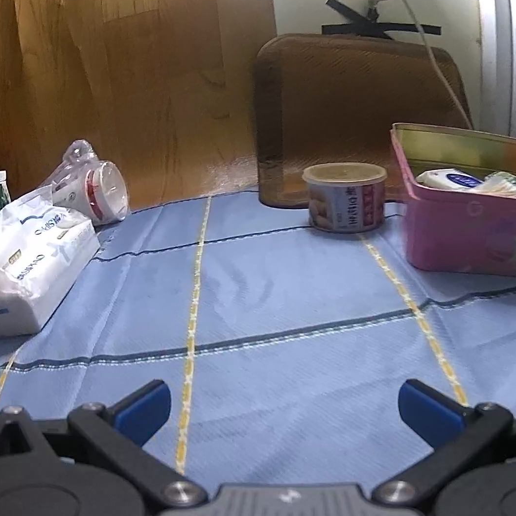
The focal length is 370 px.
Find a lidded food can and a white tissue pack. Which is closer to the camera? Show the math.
Lidded food can: pixel (346, 196), depth ≈ 32.3 cm
White tissue pack: pixel (31, 265), depth ≈ 25.6 cm
Compare the depths: 25.6 < 32.3
Closer to the camera: white tissue pack
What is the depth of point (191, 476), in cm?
15.3
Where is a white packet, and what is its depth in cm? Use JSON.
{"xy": [452, 179], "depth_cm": 40.8}
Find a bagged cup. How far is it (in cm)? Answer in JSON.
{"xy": [94, 187], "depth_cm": 41.4}
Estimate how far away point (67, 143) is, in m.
0.456
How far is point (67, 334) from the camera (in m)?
0.242
